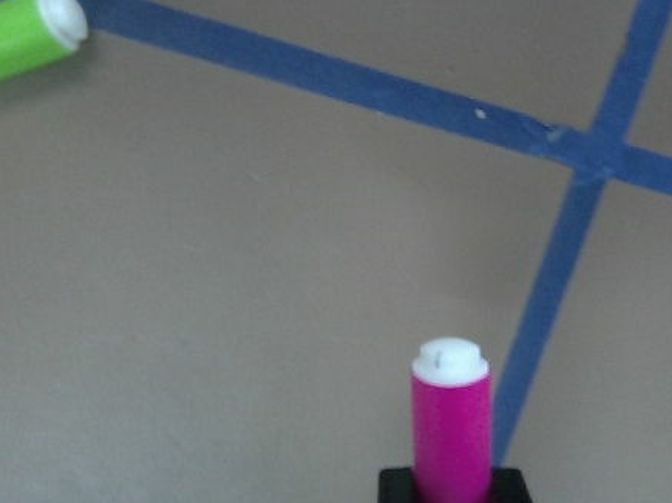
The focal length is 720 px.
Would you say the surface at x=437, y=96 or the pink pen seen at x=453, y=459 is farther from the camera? surface at x=437, y=96
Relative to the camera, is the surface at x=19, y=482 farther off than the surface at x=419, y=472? Yes.
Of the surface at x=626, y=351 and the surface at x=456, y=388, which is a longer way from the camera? surface at x=626, y=351
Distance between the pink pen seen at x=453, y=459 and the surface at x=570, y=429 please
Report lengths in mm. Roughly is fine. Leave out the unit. 88
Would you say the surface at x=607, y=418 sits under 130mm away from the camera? No.
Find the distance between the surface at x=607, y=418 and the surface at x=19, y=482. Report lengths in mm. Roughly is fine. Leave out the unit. 171
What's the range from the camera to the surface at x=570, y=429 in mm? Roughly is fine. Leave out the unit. 207
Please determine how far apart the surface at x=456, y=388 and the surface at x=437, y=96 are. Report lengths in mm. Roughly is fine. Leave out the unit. 84
